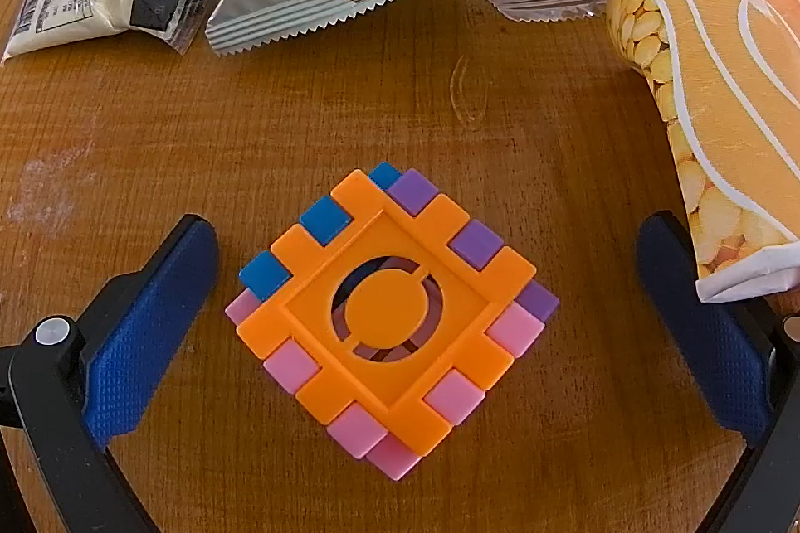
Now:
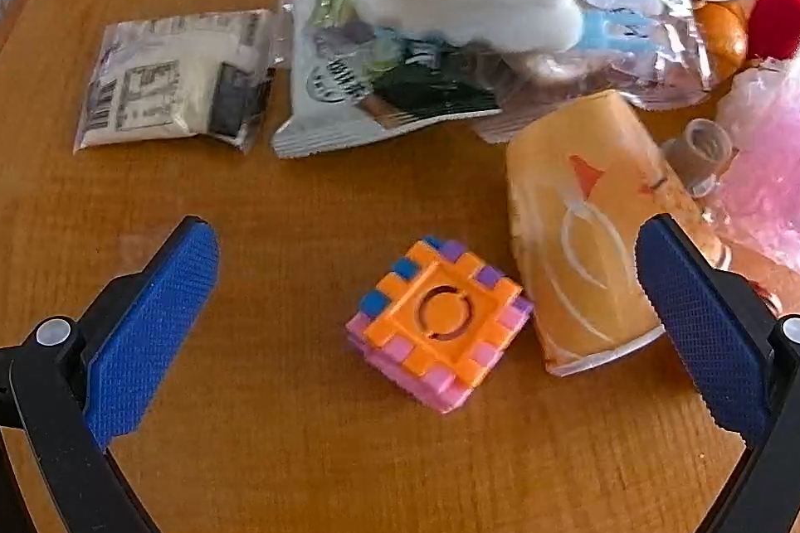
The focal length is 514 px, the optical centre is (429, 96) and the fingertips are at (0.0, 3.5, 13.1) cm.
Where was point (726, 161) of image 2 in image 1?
out of view
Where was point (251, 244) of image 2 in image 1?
[171, 174]
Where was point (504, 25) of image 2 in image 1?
out of view
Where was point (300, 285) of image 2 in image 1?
[228, 234]
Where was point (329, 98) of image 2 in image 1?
out of view
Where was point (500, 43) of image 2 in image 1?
out of view
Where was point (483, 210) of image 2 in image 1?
[511, 130]
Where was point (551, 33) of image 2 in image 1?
out of view
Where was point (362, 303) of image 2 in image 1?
[245, 275]
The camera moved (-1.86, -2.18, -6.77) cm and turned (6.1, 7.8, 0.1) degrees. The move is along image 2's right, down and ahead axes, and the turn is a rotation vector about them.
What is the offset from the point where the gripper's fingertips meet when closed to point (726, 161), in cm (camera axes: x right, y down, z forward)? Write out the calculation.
Match in image 1: out of view, so can't triangulate
Estimated depth ≈ 19.3 cm
Right of the camera ≈ 12.8 cm
Down from the camera ≈ 2.8 cm
From the fingertips = (right, down, depth) - fingertips = (12.8, 2.8, 19.3) - (0.0, 3.5, 13.1) = (12.8, -0.7, 6.2) cm
Between the fingers? no
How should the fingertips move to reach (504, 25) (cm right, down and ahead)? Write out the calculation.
Match in image 1: out of view, so can't triangulate
Estimated depth ≈ 17.2 cm
Right of the camera = (x - centre x) × depth / focal length = (504 - 429) × 17.2 / 514 = 2.5 cm
Down from the camera = (y - centre y) × depth / focal length = (25 - 96) × 17.2 / 514 = -2.4 cm
From the fingertips = (right, down, depth) - fingertips = (2.5, -2.4, 17.2) - (0.0, 3.5, 13.1) = (2.5, -5.9, 4.1) cm
Between the fingers? no
